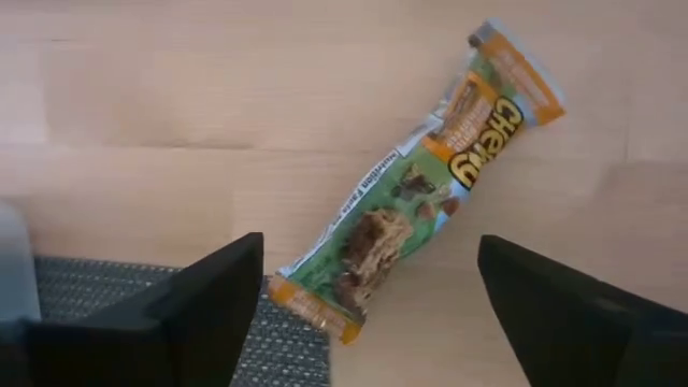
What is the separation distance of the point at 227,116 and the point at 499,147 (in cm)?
11.4

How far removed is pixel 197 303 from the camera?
2.47 inches

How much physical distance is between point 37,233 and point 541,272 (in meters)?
0.232

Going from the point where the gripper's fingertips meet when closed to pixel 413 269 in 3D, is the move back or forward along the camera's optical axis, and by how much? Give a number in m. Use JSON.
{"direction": "forward", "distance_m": 0.032}

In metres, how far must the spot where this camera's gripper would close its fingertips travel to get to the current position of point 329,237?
0.030

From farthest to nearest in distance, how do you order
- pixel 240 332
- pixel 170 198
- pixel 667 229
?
1. pixel 170 198
2. pixel 667 229
3. pixel 240 332

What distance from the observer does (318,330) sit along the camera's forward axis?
0.151 metres

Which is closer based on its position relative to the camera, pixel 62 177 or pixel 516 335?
pixel 516 335

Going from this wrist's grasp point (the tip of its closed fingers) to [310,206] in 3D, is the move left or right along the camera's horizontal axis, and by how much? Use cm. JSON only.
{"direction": "left", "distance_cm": 2.4}

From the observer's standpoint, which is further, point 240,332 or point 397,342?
point 397,342

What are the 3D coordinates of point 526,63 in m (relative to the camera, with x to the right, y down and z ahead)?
(0.064, -0.045, 0.120)

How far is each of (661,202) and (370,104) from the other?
10.9 centimetres

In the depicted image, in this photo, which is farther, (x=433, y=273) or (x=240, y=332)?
(x=433, y=273)

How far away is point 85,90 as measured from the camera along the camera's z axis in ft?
0.564

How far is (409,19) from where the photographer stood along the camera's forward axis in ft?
0.444

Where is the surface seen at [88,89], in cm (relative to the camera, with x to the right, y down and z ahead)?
(-12.6, -5.1, 17.1)

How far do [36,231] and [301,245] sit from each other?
0.149 metres

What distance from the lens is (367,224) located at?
0.128 m

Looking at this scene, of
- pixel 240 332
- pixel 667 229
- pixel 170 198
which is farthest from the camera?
pixel 170 198

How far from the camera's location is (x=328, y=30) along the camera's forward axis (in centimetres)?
14.3

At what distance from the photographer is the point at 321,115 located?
0.478 ft

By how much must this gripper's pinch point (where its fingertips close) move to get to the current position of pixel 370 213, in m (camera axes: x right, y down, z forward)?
(0.000, -0.011, 0.018)

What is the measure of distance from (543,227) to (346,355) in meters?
0.095

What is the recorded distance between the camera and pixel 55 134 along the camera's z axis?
0.583 feet

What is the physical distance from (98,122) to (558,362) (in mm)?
206

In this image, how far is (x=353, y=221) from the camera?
130mm

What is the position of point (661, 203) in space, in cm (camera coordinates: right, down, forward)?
(11.1, 0.4, 12.0)
